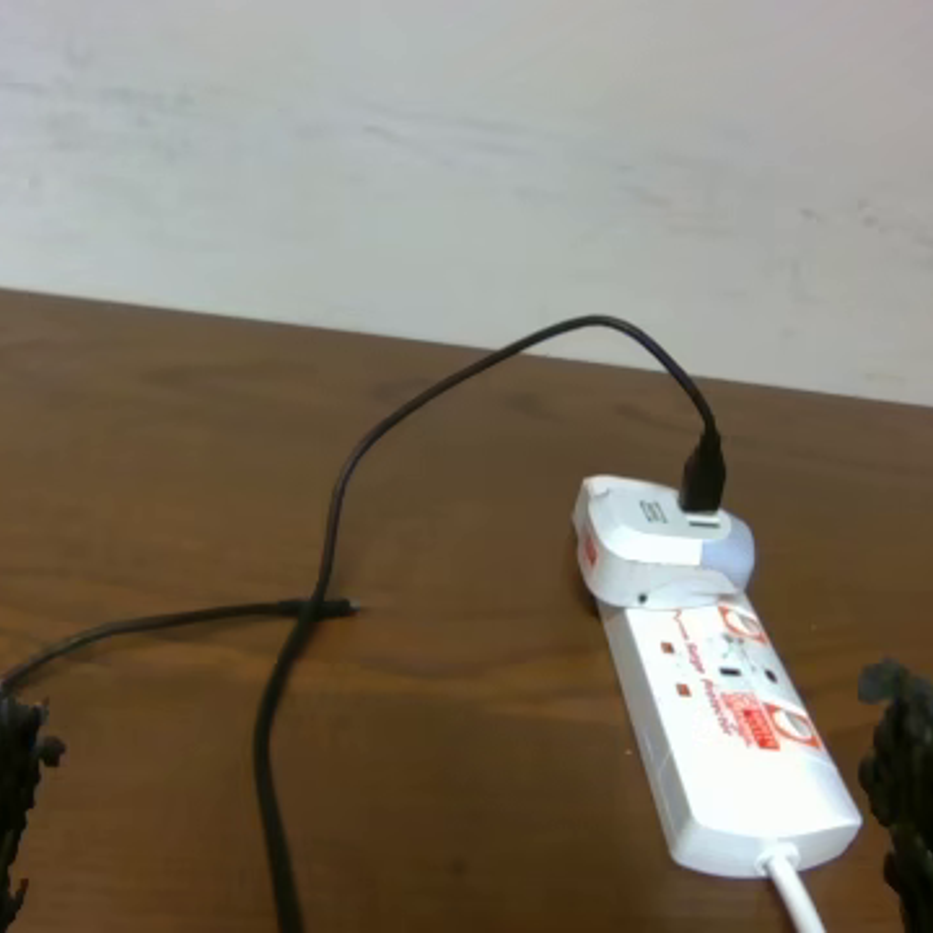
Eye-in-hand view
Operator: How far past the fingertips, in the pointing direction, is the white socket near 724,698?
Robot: About 167 millimetres, forward only.
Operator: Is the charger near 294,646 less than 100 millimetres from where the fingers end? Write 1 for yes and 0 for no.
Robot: 0
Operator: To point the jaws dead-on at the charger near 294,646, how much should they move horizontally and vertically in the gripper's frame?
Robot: The gripper should go 57 millimetres left and 131 millimetres down.
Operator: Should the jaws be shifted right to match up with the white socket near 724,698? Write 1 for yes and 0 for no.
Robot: 1
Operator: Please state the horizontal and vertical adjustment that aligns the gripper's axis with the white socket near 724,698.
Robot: You'd move 102 millimetres right and 130 millimetres down.
